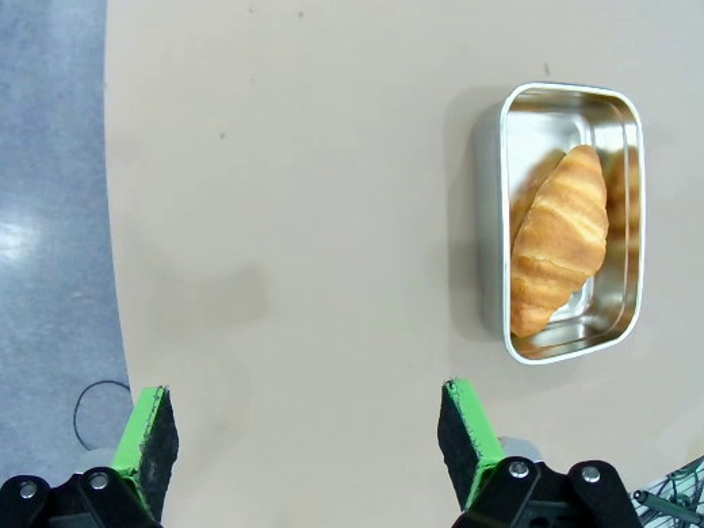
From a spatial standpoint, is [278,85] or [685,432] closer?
[278,85]

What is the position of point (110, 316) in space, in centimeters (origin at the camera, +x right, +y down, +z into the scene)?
(-60.9, 13.2, 113.4)

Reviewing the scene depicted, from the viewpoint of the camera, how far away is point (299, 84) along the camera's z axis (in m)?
0.30

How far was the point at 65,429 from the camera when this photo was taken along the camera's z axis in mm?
1150

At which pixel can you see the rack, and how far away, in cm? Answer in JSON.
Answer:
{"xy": [497, 271], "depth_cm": 33.9}

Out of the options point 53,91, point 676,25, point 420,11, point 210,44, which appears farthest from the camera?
point 53,91

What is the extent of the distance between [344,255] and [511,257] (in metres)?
0.12

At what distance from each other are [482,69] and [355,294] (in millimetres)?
188

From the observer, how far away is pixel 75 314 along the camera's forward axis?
43.83 inches

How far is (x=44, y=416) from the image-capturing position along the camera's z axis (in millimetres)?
1129

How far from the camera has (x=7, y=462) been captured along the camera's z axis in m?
1.12

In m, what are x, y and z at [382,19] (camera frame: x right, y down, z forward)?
(0.023, -0.168, 0.310)

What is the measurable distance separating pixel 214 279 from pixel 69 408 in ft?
3.73

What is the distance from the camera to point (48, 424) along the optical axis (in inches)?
44.70

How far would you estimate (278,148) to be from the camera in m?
0.31

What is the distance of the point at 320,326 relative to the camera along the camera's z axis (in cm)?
33.6

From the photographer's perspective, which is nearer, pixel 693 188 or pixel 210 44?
pixel 210 44

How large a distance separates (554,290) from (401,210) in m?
0.12
